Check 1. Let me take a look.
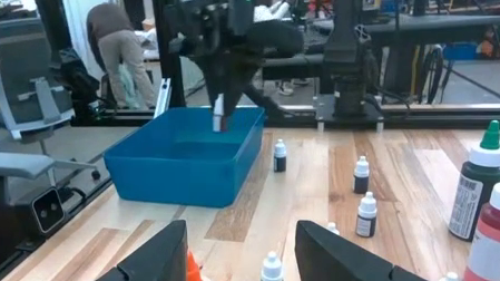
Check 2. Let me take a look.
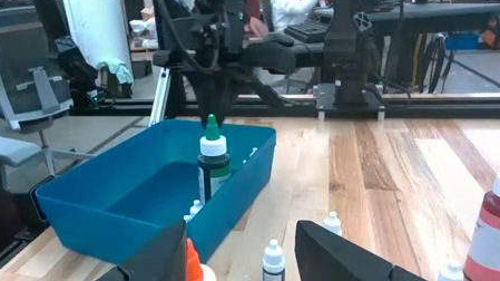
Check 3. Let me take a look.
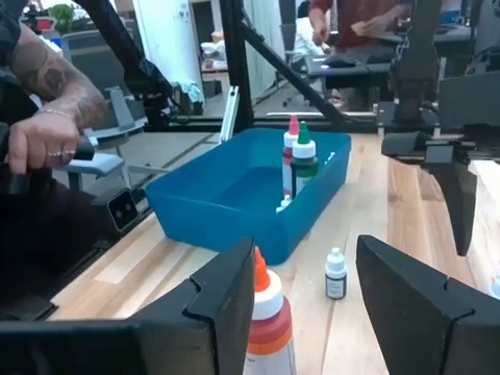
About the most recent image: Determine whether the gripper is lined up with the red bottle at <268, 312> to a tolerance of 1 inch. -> no
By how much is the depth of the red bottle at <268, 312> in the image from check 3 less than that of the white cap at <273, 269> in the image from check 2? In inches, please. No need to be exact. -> 4 inches
